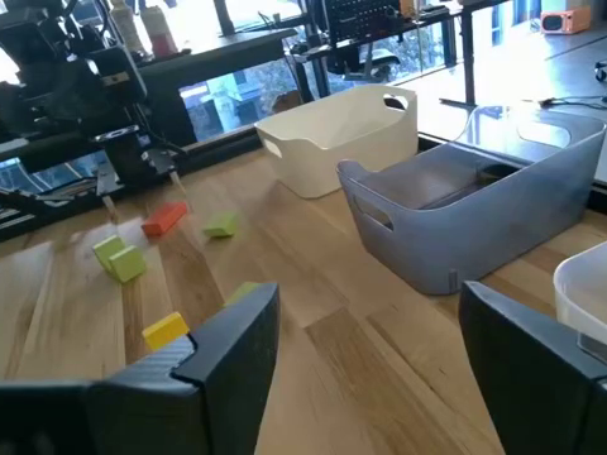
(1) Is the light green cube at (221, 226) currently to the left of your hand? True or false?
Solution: true
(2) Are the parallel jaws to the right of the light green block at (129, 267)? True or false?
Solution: true
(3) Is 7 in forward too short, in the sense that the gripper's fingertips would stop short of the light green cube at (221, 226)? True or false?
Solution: true
